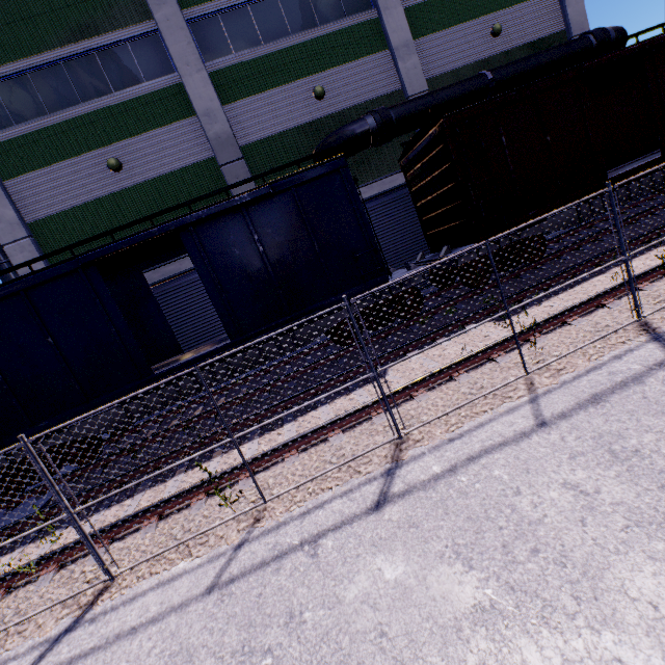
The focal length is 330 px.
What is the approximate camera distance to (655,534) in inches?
102

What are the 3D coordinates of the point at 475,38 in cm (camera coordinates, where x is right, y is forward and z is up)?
(592, 1377, 1216)

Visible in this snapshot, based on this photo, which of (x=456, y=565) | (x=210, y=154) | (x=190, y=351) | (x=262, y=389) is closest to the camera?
(x=456, y=565)

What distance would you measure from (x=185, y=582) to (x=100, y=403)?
237 inches

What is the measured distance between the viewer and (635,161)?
12570 millimetres

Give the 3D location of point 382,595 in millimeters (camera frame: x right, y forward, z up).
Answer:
(427, 2814, -2230)

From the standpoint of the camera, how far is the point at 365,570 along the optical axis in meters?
3.07

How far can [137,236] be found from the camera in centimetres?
770

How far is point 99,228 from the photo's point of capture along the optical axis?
12.2 m

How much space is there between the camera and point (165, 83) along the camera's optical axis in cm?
1200

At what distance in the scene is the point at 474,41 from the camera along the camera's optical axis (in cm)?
1378

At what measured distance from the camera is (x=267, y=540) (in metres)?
3.89

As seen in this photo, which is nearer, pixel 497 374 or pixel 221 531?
pixel 221 531

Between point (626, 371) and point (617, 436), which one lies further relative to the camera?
point (626, 371)

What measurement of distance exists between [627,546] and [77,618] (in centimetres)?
572

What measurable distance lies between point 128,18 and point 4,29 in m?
3.89

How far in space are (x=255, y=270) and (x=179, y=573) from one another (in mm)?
6282

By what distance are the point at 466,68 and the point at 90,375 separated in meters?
17.6

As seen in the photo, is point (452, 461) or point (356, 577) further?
point (452, 461)

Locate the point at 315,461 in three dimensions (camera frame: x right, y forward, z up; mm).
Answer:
(-253, 4910, -1910)

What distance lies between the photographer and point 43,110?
11.6 meters

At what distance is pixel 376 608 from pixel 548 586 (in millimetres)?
1333

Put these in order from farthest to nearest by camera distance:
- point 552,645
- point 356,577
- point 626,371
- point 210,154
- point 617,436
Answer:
point 210,154
point 626,371
point 617,436
point 356,577
point 552,645
